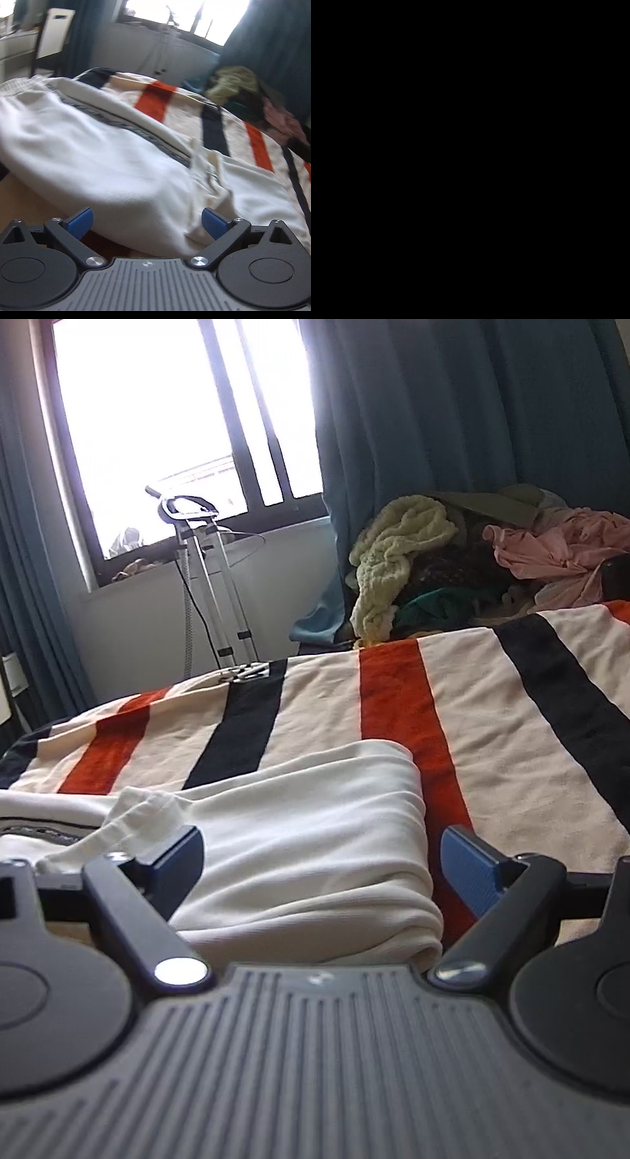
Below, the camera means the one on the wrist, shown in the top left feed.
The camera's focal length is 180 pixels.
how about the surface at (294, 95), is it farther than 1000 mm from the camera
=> yes
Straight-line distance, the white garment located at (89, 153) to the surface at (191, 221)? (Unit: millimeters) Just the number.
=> 166
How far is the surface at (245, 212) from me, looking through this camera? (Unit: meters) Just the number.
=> 0.273
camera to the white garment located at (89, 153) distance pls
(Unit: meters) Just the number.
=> 0.232
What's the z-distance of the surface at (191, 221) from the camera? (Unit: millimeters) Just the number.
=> 226
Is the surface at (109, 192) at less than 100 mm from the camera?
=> no
